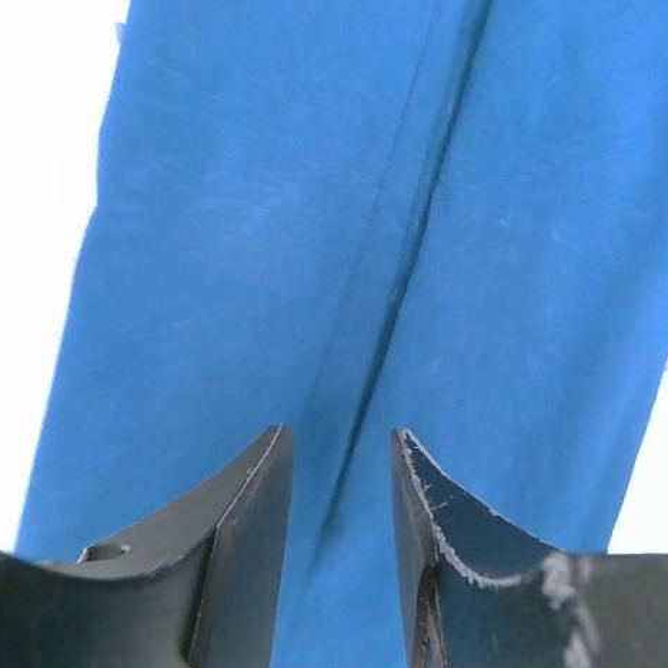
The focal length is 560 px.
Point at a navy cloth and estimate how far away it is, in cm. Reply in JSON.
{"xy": [381, 214], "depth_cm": 15.5}
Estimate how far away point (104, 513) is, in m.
0.14
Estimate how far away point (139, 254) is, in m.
0.14
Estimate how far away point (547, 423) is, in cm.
16.6
